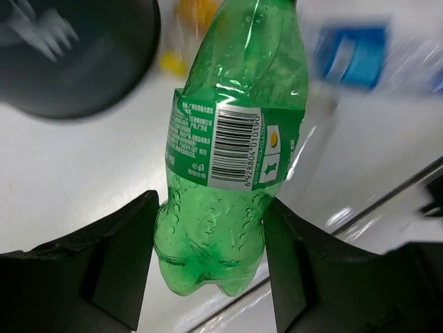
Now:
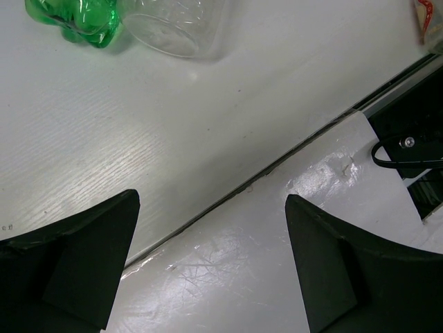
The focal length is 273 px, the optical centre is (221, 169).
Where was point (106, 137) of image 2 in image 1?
hidden
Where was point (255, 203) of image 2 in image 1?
hidden
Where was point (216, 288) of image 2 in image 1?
hidden
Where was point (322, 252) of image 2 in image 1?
on the gripper
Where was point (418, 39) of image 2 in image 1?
out of view
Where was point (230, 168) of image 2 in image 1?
hidden
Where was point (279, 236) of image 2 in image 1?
hidden
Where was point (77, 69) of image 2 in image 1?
hidden
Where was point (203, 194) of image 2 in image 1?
hidden
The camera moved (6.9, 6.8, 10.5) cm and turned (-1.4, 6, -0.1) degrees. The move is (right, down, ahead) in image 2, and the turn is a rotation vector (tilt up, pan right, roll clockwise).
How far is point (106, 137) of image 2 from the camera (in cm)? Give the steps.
Match in image 1: hidden, so can't triangulate
Estimated depth ~ 23.0 cm
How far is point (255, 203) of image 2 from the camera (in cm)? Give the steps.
Match in image 1: hidden, so can't triangulate
Estimated depth ~ 24.1 cm
